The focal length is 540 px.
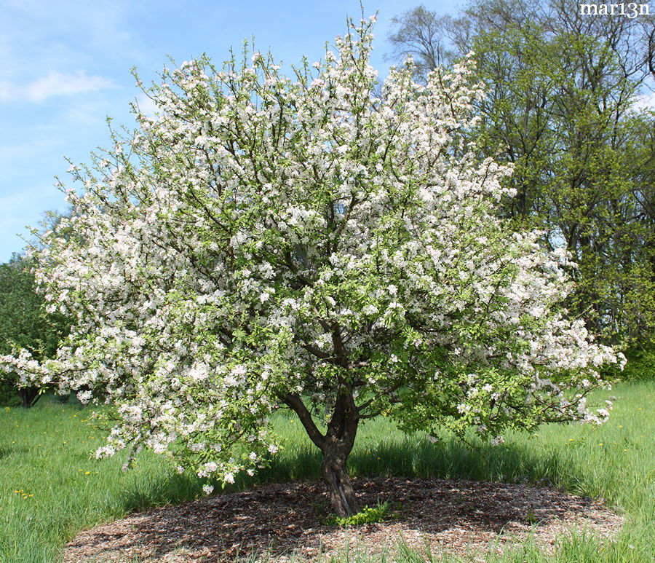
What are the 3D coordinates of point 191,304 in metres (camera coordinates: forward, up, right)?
(6.36, -0.28, -1.61)

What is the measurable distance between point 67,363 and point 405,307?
13.8 feet

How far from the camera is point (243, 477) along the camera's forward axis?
10742mm

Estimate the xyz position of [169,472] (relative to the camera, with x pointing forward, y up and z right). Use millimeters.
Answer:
(10344, -3668, -3045)

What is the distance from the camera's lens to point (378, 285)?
246 inches

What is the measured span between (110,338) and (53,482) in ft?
14.5

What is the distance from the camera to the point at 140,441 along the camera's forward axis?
6.58m

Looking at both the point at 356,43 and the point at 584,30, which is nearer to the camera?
the point at 356,43

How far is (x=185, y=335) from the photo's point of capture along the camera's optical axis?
22.1 ft

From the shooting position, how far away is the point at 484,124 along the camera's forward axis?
2664 centimetres

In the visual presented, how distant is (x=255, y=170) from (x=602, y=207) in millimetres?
22706

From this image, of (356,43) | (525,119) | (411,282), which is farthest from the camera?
(525,119)

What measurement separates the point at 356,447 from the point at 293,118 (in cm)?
783

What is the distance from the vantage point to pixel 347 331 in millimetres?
7691

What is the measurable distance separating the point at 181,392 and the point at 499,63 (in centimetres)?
2628

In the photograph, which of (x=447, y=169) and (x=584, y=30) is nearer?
(x=447, y=169)

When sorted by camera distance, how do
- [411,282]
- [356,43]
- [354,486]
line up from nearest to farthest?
[411,282] < [356,43] < [354,486]

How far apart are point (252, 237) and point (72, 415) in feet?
60.1

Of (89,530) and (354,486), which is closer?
(89,530)

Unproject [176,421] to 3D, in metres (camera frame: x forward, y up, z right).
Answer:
(6.05, -1.57, -1.70)

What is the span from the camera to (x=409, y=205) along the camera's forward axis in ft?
23.7

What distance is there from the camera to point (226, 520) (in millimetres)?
8648

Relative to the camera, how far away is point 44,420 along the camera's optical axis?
66.3ft
